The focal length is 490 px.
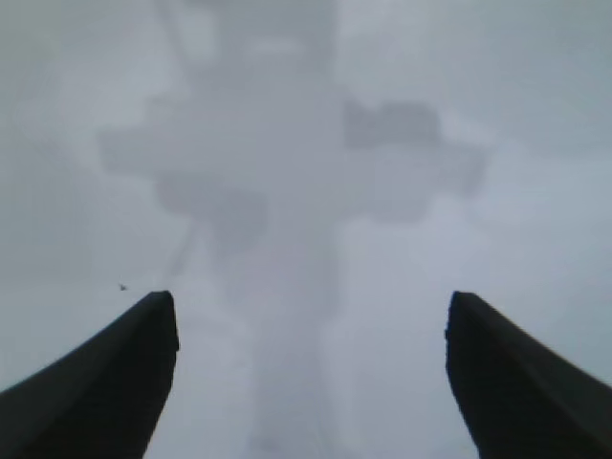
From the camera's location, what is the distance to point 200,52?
0.23m

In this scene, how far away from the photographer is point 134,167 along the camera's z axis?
0.834 feet

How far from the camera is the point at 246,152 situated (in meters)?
0.24

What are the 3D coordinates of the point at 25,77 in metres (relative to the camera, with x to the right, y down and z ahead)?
(-0.139, -0.067, 0.241)

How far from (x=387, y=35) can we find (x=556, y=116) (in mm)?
82

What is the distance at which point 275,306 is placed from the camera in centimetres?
27.8

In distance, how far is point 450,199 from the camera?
0.24 m

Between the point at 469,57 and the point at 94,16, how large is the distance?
0.553ft

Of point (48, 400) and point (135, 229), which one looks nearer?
point (48, 400)

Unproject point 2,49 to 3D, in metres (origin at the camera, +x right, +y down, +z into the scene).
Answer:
(-0.147, -0.079, 0.236)

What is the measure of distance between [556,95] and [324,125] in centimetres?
10.1

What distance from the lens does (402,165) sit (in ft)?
0.77

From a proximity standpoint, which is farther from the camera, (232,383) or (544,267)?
(232,383)

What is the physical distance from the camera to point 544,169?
0.747ft

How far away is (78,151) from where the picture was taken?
0.25 meters

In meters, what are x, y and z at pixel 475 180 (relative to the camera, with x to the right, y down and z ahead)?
(0.077, -0.017, 0.234)

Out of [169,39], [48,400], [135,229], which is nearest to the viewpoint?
[48,400]

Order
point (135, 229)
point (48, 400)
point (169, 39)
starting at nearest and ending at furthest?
point (48, 400), point (169, 39), point (135, 229)

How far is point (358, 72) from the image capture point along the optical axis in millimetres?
221

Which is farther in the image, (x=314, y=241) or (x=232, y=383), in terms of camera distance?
(x=232, y=383)

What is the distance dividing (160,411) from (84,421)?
0.04 metres

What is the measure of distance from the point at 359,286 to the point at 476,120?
0.338 feet
